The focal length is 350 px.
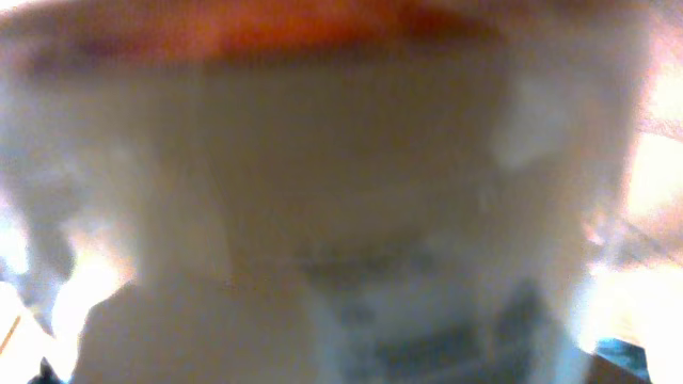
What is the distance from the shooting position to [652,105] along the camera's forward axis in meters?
0.115

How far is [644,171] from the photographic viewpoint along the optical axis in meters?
0.147

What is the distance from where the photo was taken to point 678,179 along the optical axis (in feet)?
0.489

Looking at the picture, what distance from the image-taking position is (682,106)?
0.114 meters

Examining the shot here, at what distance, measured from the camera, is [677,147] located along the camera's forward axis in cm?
13.2
